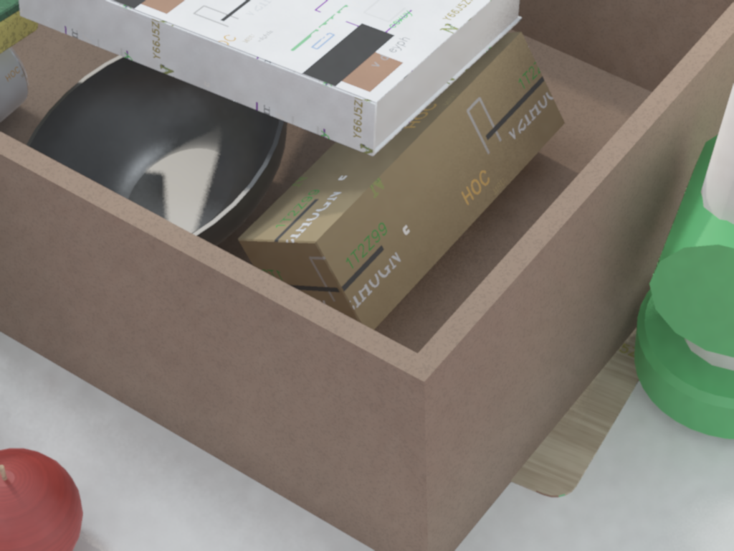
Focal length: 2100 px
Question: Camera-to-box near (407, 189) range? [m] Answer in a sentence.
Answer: The distance between the lens and the box near (407, 189) is 1.20 metres.

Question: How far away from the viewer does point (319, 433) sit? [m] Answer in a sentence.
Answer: In this image, the depth of point (319, 433) is roughly 1.09 metres.

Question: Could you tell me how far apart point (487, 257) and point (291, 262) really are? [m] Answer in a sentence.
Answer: The vector from point (487, 257) to point (291, 262) has a length of 0.14 metres.

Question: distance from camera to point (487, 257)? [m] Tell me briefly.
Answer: The range from the camera to point (487, 257) is 1.27 metres.

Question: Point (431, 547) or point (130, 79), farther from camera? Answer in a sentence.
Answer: Between point (431, 547) and point (130, 79), the greater distance from the camera belongs to point (130, 79).

